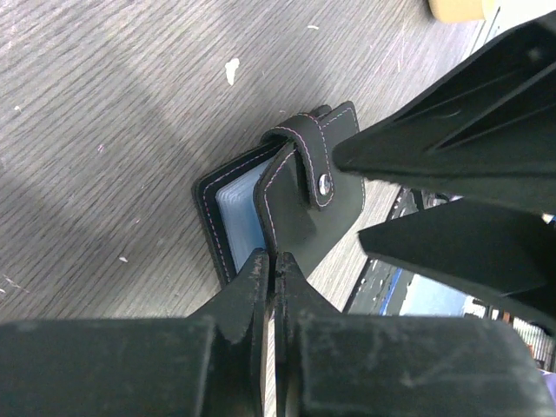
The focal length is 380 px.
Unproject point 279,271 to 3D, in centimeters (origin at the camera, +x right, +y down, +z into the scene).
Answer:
(0.0, 1.9, 11.5)

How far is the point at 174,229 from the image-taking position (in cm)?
13.8

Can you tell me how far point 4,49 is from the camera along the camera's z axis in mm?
89

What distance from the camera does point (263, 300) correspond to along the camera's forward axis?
9.3 centimetres

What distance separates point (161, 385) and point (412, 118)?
0.424 ft

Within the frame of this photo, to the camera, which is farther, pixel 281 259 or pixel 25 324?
pixel 281 259

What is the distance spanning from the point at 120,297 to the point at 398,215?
0.884ft

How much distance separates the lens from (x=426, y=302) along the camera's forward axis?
1.475 feet

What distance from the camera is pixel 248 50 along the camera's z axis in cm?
15.4

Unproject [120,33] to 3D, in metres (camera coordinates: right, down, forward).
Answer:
(-0.047, -0.052, 0.110)

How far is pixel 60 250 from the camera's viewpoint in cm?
10.6

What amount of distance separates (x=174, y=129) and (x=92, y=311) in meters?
0.07

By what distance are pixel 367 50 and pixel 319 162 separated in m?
0.12

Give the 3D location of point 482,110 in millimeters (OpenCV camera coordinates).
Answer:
(68, -32, 124)

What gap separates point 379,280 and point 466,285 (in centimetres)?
17.3

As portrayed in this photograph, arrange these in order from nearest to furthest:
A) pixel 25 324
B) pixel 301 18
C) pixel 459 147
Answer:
pixel 25 324
pixel 459 147
pixel 301 18

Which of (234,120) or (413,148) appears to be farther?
(234,120)

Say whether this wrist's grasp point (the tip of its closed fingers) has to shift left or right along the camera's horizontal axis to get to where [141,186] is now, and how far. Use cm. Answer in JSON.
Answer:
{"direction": "left", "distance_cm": 4.2}

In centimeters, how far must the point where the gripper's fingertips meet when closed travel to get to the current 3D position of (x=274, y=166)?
3.6

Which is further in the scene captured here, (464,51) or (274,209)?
(464,51)

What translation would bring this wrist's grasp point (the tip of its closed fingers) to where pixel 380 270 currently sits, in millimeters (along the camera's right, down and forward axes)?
(92, 35, 174)

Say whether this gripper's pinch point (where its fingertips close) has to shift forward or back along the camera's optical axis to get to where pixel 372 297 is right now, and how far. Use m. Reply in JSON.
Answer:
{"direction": "forward", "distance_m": 0.167}

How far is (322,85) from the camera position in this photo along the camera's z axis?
0.669 feet

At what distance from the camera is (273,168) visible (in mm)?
140

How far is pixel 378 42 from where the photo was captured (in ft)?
0.83

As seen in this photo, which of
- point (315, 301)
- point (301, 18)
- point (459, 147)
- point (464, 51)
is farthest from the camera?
point (464, 51)

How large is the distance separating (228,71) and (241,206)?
54 millimetres
